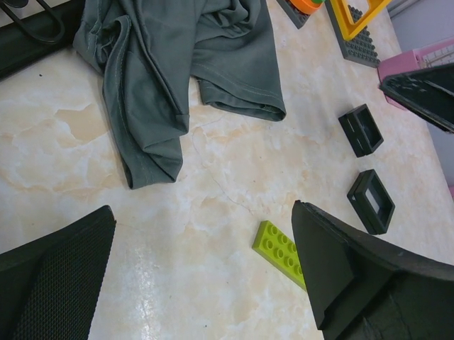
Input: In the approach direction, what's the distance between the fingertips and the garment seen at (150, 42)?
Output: 6.3 inches
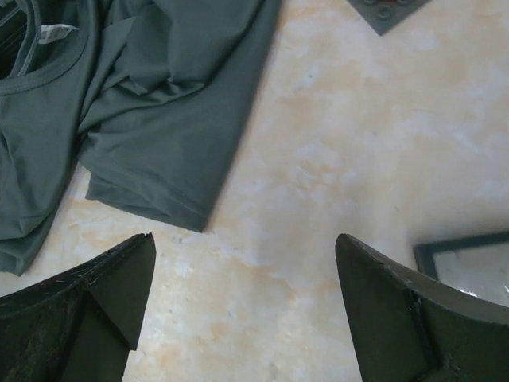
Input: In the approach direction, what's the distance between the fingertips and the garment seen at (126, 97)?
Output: 6.5 inches
